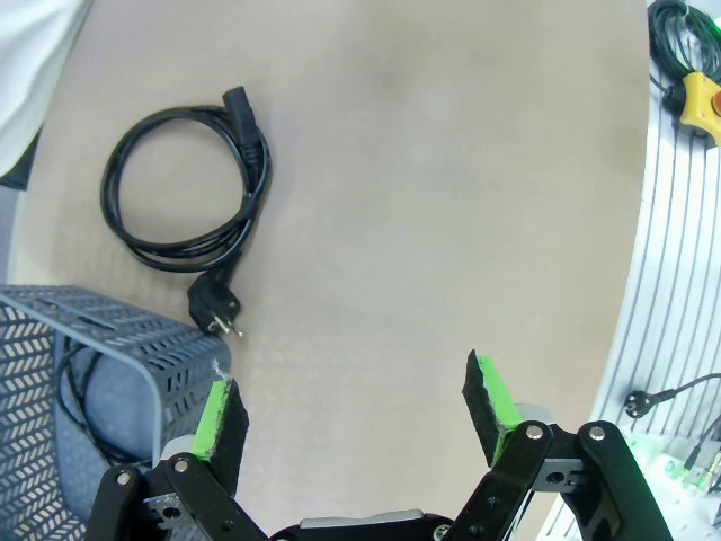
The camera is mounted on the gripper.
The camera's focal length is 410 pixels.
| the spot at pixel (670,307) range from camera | 16.6in |
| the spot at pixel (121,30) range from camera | 12.5in |
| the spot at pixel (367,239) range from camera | 12.1in |
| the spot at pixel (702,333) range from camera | 16.4in |
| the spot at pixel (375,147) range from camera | 12.0in |
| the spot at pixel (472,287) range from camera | 11.9in |
